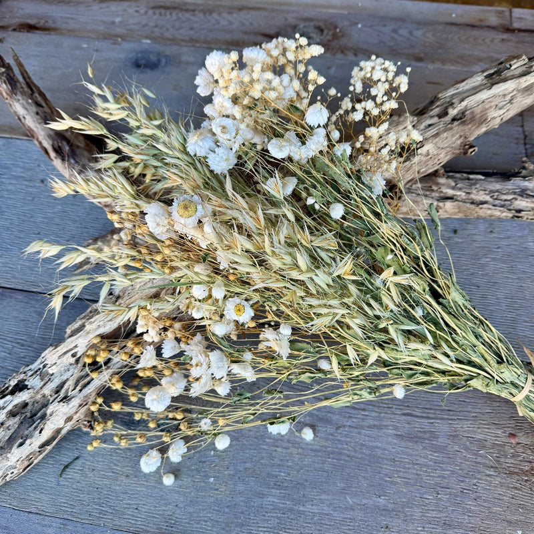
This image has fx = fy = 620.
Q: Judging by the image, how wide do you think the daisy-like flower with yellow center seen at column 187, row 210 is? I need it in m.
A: 0.025 m
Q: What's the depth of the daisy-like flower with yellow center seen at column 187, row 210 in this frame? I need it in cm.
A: 46.4 cm
